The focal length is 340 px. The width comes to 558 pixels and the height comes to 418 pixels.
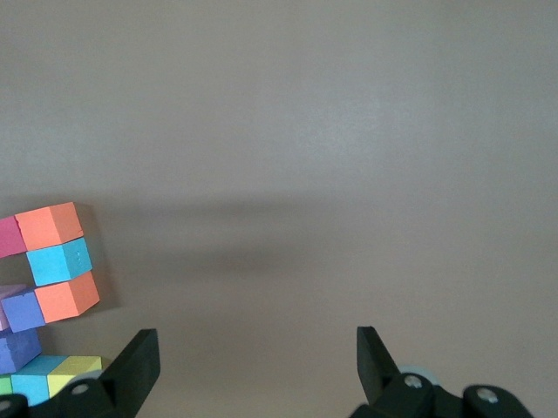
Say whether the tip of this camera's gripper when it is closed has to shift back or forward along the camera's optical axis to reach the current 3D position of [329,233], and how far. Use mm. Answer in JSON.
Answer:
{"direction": "forward", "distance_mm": 402}

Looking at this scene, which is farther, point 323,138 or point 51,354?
point 51,354

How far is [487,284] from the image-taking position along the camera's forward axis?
0.566 metres

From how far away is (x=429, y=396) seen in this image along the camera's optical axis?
98mm

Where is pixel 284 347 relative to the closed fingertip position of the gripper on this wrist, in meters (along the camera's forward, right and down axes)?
(0.435, 0.017, 0.184)

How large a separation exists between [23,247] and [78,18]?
1.237 feet

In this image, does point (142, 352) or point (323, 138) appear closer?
point (142, 352)

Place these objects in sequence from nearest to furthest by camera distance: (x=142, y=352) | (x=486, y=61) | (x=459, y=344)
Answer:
(x=142, y=352) → (x=486, y=61) → (x=459, y=344)

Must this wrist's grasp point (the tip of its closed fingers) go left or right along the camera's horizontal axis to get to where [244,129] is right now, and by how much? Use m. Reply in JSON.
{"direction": "left", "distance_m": 0.048}

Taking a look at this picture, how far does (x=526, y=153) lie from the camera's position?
53.2 cm

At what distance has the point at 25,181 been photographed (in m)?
0.578

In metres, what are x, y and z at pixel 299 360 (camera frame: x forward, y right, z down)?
(0.601, 0.033, 0.270)

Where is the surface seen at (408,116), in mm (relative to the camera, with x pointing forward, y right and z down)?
(533, 202, -150)

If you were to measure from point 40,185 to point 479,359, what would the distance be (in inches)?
32.40

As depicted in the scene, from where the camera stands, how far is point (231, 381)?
61.4cm

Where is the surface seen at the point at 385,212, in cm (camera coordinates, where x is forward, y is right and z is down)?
(55.6, 17.3, 0.3)

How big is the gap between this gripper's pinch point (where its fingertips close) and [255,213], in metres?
0.409

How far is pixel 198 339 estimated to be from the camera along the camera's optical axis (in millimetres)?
605

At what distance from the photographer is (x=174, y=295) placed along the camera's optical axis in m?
0.595

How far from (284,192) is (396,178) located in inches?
7.21

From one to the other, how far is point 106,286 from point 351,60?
22.34 inches

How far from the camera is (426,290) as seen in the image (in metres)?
0.572

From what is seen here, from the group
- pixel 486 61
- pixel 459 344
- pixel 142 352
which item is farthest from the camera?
pixel 459 344

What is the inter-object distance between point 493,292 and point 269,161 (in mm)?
437

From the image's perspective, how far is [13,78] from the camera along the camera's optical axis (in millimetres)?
554

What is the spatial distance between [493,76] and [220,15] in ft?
1.434

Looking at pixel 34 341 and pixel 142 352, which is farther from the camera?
pixel 34 341
